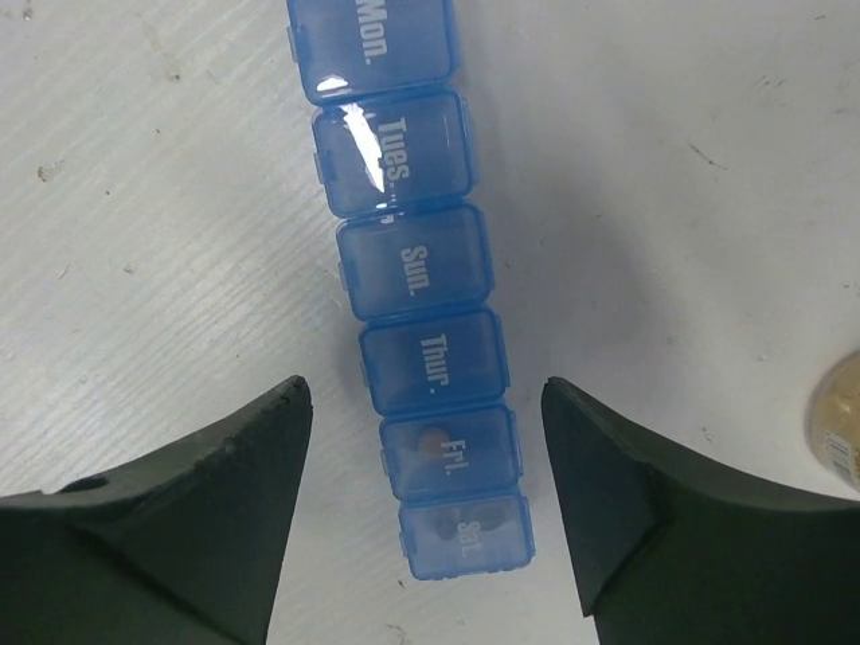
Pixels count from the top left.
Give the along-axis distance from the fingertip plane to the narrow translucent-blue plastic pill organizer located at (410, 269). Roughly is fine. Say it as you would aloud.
two centimetres
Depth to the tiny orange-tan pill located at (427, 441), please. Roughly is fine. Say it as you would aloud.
fifteen centimetres
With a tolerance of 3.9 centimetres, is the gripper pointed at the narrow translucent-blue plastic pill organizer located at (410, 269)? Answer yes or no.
yes
